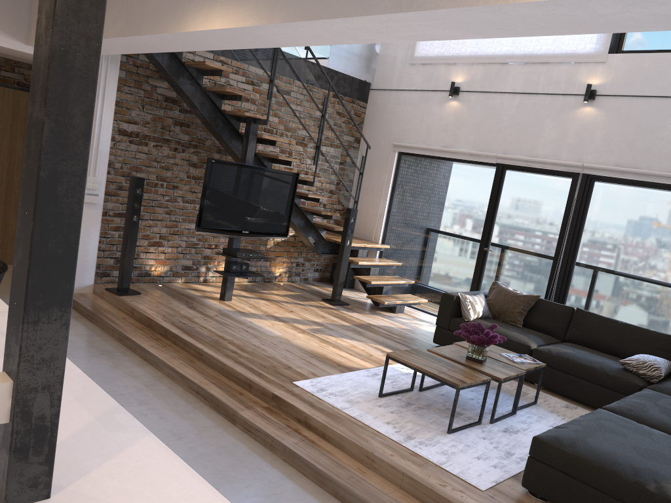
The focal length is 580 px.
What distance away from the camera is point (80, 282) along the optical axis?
605 centimetres

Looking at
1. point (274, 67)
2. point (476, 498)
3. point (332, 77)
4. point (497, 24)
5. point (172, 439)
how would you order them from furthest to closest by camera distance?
point (332, 77), point (274, 67), point (172, 439), point (476, 498), point (497, 24)

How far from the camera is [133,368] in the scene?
4.59 m

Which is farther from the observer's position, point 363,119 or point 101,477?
point 363,119

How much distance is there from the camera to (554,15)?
198cm

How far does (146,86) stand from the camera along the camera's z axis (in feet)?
19.9

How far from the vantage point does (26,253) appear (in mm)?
1220

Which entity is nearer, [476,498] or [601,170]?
[476,498]

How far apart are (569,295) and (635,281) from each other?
695 millimetres

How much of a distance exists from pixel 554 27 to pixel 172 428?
311cm

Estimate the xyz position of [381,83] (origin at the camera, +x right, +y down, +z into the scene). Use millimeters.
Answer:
(654, -2506, 8227)

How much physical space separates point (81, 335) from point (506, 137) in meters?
5.06

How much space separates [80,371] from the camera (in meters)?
2.11

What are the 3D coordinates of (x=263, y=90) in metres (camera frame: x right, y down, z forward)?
(-0.73, -1.74, 5.94)

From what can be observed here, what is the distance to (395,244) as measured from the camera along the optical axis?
8.08 metres

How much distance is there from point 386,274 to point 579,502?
5288mm

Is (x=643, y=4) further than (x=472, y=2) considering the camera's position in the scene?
No

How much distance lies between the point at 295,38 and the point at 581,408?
382cm

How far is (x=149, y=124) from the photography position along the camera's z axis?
6.18 metres

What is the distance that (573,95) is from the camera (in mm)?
6323

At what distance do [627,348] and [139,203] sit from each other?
4.91 metres

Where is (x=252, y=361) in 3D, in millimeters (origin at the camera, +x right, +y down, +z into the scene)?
(-660, 808, 4626)

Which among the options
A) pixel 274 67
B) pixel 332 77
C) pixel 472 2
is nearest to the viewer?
pixel 472 2
